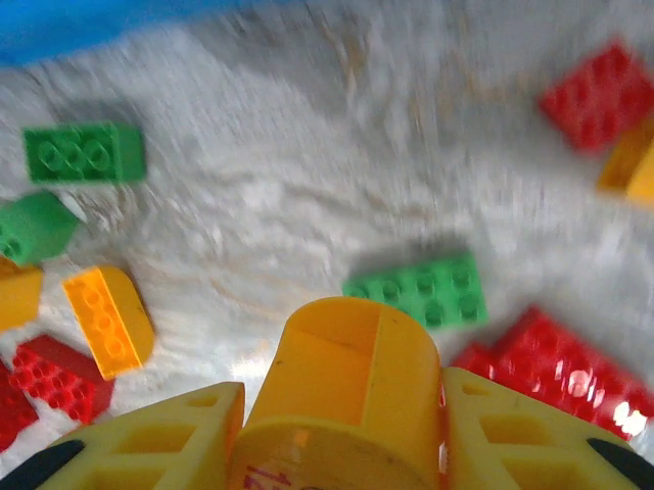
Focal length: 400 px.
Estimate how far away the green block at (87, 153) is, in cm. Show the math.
Actual size ≈ 6.8 cm
Edge pixels: (27, 158), (142, 150)
Size in the image = √((142 - 27)² + (158 - 150)²) = 115 px
Depth = focal length × actual size / size in the image = 400 × 6.8 / 115 = 23.7 cm
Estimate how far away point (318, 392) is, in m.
0.073
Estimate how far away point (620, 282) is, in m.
0.181
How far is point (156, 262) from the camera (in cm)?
24.3
